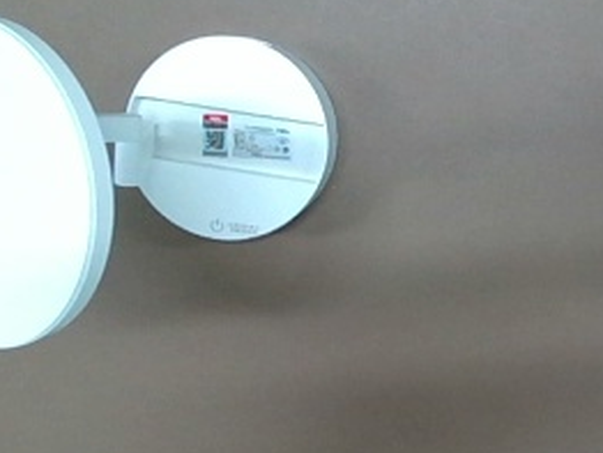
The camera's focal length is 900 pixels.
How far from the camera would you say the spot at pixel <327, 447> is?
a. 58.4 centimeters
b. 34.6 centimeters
a. 58.4 centimeters
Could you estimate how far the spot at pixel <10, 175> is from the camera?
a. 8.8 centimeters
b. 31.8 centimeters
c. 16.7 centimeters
b. 31.8 centimeters
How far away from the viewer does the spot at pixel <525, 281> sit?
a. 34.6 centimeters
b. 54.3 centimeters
b. 54.3 centimeters
